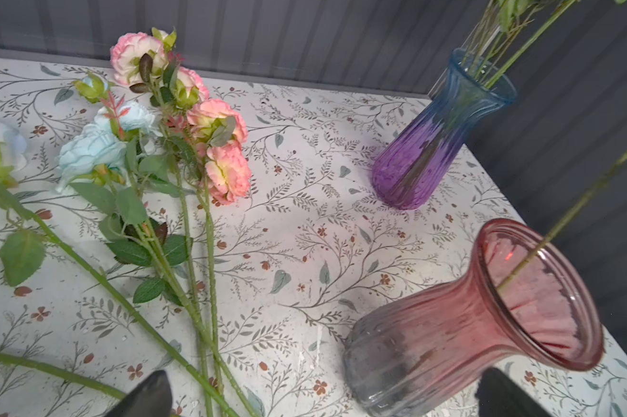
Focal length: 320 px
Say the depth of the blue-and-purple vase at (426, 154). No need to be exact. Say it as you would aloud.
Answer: Forty-seven centimetres.
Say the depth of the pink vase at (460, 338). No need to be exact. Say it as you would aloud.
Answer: Twenty-three centimetres.
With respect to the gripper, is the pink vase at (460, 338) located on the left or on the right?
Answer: Right.
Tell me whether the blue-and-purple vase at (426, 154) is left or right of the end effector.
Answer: Right.
